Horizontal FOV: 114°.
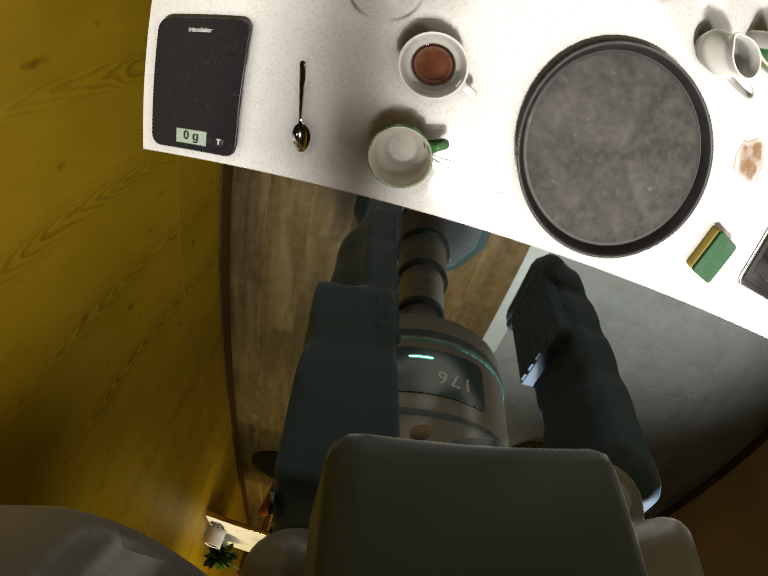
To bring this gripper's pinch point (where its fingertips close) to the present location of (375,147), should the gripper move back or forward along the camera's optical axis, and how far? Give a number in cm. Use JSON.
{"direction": "forward", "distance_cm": 36.4}

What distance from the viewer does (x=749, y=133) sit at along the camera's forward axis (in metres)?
0.411

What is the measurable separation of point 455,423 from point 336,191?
1.255 m

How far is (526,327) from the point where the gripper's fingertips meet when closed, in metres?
0.061

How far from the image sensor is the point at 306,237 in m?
1.696

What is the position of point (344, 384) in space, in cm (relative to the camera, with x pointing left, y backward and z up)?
(0.7, -6.9, -1.8)

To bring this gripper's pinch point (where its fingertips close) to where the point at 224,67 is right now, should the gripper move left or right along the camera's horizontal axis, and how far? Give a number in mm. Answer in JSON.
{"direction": "left", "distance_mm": 237}

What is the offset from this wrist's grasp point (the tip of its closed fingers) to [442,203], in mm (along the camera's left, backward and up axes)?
(-89, -433, 115)

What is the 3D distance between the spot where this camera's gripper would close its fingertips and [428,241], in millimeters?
952

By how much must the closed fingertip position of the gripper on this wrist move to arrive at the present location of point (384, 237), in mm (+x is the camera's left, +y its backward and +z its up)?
(1, 28, 0)

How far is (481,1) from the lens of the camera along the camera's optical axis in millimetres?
403

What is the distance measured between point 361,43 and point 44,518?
22.20 inches

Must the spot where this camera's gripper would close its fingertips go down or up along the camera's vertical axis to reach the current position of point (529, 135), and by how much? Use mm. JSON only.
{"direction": "up", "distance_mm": 204}

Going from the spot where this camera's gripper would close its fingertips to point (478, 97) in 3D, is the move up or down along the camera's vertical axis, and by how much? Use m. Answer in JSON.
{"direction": "up", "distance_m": 0.250}

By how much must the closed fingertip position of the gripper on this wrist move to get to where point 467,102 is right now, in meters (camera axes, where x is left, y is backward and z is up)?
(-0.116, -0.340, 0.244)

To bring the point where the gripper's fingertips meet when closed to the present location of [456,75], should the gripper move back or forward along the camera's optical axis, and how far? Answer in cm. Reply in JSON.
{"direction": "forward", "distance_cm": 30.0}

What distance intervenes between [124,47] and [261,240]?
114.6 centimetres

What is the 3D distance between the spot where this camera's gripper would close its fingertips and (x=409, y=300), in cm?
73.0

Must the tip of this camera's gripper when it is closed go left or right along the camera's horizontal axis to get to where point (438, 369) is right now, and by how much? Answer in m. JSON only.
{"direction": "right", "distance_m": 0.078}

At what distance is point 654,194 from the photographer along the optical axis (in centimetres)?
51.2
